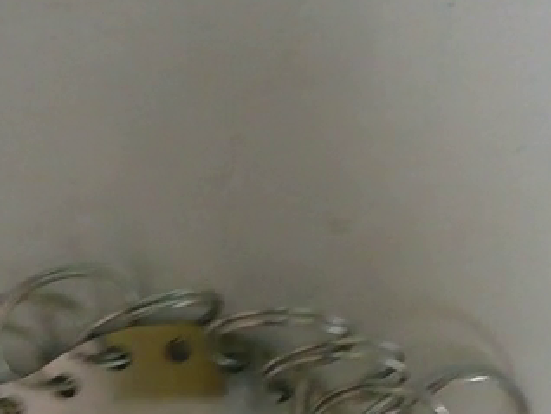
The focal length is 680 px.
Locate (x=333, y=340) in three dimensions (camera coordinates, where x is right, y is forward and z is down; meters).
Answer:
(0.010, 0.112, 0.022)

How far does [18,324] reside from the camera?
11.1 cm

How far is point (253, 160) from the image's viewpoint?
105 millimetres

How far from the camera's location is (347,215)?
0.352 ft

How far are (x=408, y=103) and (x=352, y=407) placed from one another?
0.052m

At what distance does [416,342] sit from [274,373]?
0.024 meters

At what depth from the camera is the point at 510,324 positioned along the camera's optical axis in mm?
111

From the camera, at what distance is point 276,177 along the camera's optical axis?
0.347 feet

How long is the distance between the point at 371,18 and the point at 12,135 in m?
0.056

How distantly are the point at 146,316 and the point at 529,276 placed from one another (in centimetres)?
6.3

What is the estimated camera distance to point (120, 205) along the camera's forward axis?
0.107 metres

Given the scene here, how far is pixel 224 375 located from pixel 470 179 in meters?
0.051

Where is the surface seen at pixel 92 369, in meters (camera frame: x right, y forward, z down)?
(-0.030, 0.113, 0.027)

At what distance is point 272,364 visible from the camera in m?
0.112

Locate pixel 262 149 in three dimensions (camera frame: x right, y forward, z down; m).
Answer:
(-0.002, 0.105, -0.009)

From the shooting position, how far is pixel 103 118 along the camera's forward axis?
4.09 inches

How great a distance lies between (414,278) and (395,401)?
0.073ft

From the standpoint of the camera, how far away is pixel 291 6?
3.96 inches
